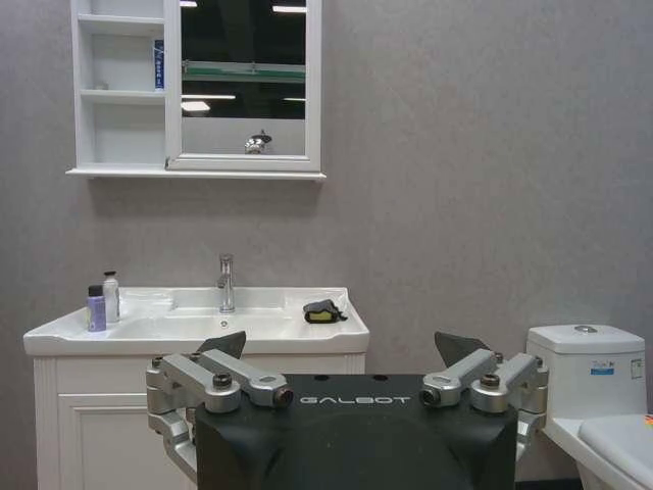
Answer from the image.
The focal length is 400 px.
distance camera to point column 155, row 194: 4ft.
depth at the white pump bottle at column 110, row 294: 4ft.
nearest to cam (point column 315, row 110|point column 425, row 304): Point column 315, row 110.
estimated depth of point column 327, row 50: 4ft.
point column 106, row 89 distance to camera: 4ft.
